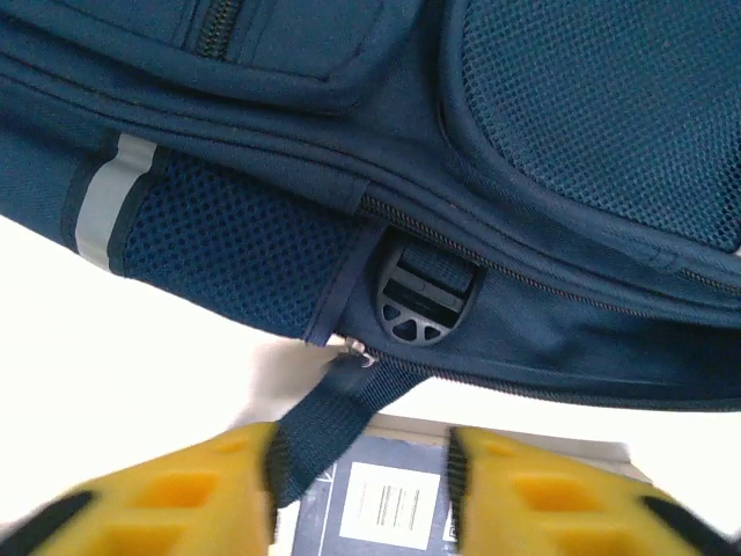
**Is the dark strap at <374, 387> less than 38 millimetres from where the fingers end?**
no

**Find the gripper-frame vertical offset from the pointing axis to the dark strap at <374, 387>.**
36 millimetres down

